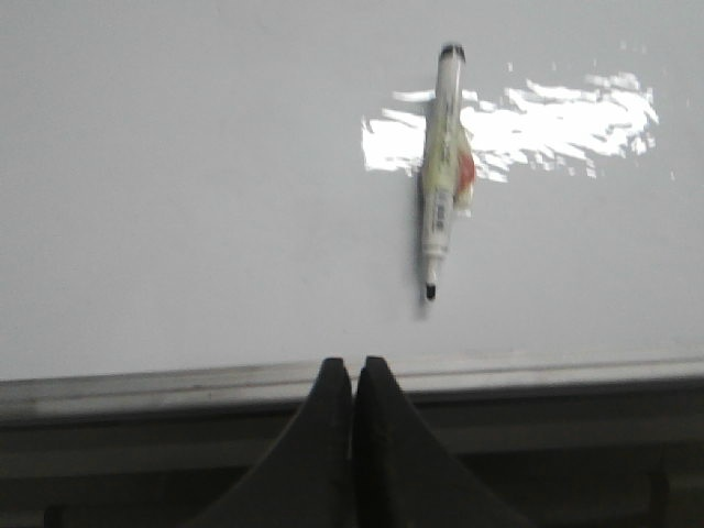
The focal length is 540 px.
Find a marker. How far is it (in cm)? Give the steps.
Location: (441, 164)
Edges: (430, 299), (452, 44)
Span in pixels = √((452 − 430)² + (299 − 44)²) = 256 px
Real span ≈ 14.0 cm
Depth = focal length × real span / span in pixels = 540 × 14.0 / 256 = 29.5 cm
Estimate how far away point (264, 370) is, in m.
0.280
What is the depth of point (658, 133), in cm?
32.5
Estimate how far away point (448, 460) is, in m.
0.077
